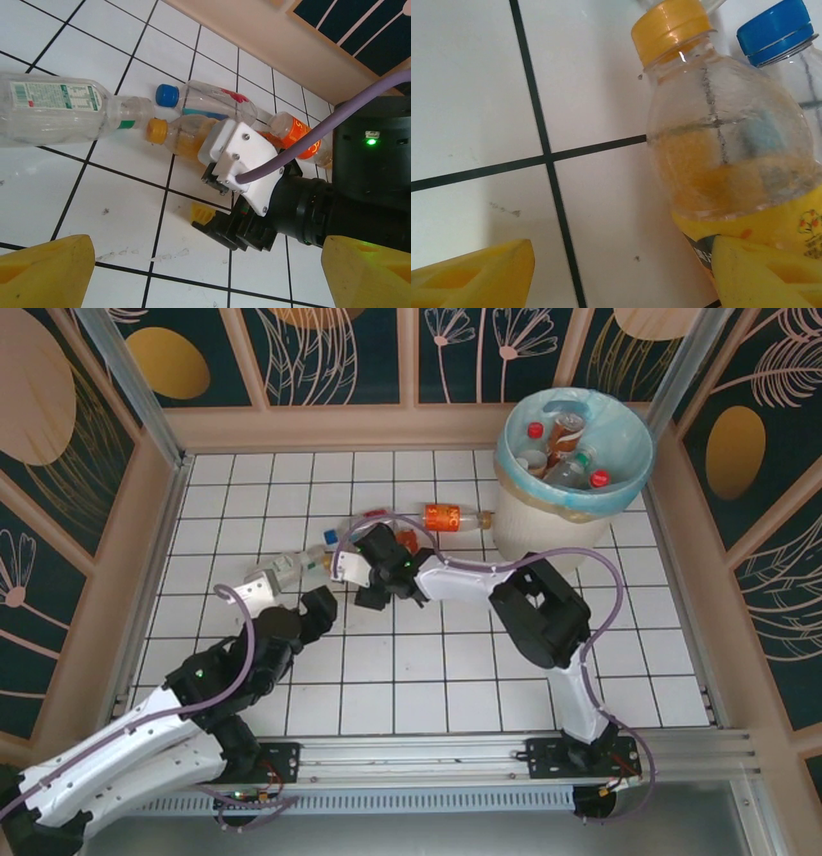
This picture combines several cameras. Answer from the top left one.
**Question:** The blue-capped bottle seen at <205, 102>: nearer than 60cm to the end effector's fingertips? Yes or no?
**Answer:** yes

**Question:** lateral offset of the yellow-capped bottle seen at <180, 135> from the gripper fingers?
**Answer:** 3.0cm to the left

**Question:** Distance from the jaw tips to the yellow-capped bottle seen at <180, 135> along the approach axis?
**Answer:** roughly 20.8cm

